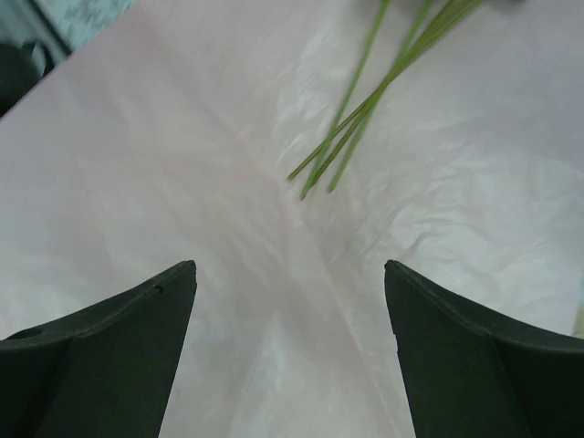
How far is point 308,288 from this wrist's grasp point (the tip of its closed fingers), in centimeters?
22.6

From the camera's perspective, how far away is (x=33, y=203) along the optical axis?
38.9 cm

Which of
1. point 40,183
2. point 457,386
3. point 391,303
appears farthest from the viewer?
point 40,183

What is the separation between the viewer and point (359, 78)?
1.266 ft

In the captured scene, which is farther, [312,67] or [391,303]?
[312,67]

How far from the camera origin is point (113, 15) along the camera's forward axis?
440 millimetres

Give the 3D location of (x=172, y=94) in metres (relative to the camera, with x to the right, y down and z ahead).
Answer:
(-0.139, -0.149, 0.414)

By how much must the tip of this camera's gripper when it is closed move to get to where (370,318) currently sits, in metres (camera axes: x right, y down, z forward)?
(0.079, 0.076, 0.209)

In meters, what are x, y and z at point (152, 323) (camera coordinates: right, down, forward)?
(-0.040, 0.029, 0.103)

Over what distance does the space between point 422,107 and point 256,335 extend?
0.293 m

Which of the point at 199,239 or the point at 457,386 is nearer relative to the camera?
the point at 457,386

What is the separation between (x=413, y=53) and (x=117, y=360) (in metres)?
0.400

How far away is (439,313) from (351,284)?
275 mm

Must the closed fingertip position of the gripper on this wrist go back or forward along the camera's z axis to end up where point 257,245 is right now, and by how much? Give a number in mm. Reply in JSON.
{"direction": "forward", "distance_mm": 232}

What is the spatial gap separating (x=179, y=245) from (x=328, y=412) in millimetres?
232

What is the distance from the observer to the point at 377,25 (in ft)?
1.276

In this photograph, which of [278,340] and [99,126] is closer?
[278,340]

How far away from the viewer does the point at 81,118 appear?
1.327 ft

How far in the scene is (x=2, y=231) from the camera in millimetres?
388

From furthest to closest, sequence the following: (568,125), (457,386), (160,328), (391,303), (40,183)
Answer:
(40,183) > (568,125) > (391,303) > (160,328) > (457,386)

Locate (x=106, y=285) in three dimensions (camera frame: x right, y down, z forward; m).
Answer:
(-0.206, 0.069, 0.395)

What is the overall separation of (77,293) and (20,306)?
0.062 meters

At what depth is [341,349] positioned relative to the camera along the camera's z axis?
1.176 feet

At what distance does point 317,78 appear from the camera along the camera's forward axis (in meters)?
0.392

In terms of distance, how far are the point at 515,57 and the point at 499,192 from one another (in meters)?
0.144

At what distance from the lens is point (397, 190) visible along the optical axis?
14.42 inches

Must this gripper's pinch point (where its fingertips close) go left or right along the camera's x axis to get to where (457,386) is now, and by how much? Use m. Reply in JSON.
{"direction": "right", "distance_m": 0.040}
